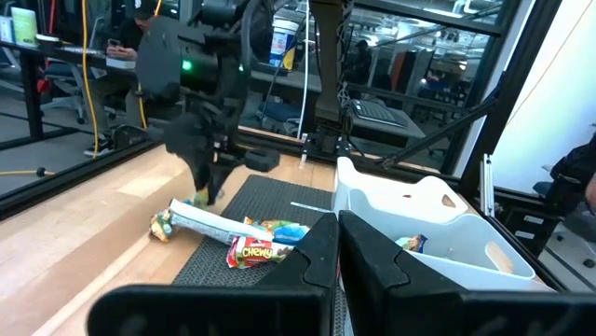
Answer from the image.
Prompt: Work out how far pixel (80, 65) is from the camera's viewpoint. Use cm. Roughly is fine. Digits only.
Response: 199

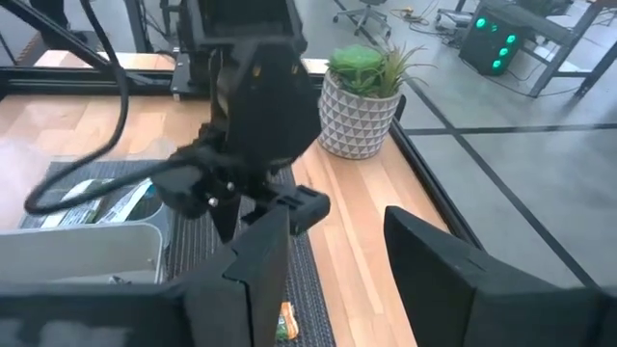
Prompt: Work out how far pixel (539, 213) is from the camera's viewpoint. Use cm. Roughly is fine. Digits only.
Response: 175

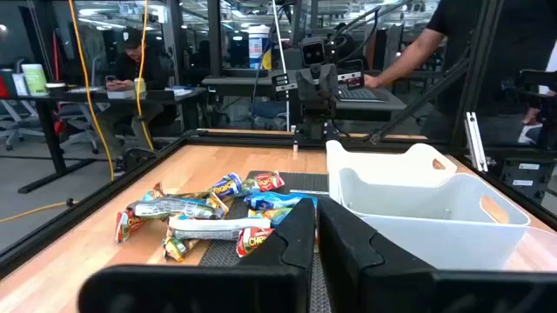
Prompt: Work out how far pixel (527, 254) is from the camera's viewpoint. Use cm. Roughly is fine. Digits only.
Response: 37

